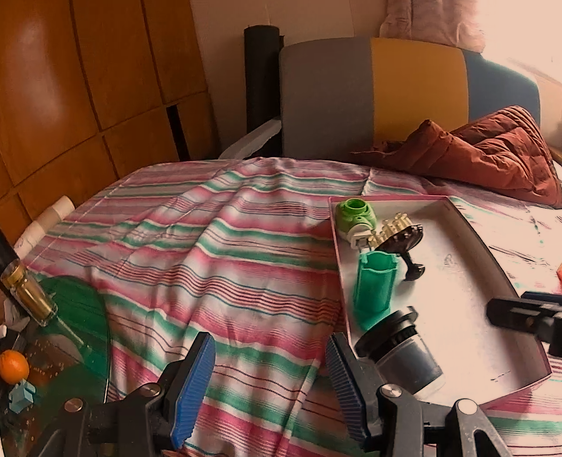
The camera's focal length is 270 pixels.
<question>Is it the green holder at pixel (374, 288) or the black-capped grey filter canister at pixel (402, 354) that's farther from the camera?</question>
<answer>the green holder</answer>
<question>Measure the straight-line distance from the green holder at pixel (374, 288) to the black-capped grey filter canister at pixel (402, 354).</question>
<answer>70 millimeters</answer>
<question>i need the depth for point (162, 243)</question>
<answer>395 millimeters</answer>
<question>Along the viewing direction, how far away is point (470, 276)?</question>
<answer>254 millimeters</answer>
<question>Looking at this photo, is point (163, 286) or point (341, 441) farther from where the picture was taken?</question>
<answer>point (163, 286)</answer>
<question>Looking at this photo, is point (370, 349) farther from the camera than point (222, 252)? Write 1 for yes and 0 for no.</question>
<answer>0</answer>
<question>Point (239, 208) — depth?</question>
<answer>441 millimeters</answer>
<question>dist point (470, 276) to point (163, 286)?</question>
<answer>368 millimeters</answer>
